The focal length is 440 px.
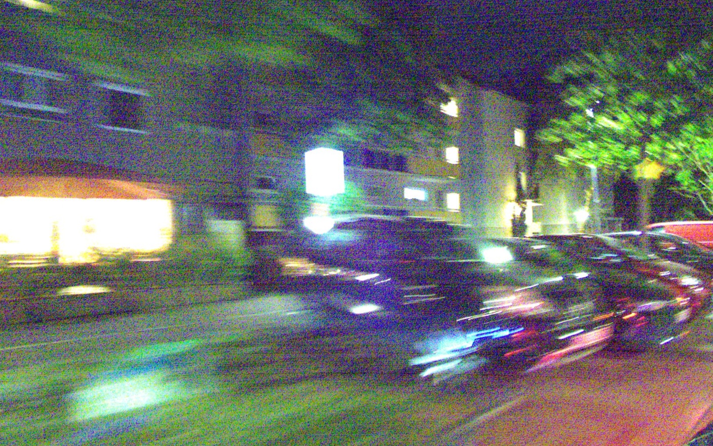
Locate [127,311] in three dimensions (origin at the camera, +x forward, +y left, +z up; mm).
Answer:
(8464, 4492, -1664)

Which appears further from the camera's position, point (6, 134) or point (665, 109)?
point (6, 134)

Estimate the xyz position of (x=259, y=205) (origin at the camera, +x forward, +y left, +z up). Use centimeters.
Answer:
(1705, 380, 64)

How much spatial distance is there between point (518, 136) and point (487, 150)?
13.9 ft

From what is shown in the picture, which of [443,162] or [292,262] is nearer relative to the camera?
[292,262]

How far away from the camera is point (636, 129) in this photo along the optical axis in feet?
35.2

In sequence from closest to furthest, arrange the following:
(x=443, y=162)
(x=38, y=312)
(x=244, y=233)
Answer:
(x=38, y=312)
(x=244, y=233)
(x=443, y=162)

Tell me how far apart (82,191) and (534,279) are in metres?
10.3

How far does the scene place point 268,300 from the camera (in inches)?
381

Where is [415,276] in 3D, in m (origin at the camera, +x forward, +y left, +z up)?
(4.58, -0.62, -0.54)

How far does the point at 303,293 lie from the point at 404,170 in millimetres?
16990

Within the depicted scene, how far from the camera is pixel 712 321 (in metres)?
7.35

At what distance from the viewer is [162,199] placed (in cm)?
1396

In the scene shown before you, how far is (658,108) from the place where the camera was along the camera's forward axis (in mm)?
10489

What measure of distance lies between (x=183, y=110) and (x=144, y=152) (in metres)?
11.4

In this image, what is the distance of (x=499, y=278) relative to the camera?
3.99m

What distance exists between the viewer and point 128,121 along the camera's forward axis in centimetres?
1638

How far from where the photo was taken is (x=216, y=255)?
1012 centimetres

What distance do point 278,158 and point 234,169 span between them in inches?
97.9

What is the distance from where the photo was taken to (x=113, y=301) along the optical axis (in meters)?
8.27

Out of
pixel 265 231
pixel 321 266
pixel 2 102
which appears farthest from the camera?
pixel 265 231

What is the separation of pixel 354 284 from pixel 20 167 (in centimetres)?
758

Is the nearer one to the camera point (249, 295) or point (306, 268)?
point (306, 268)
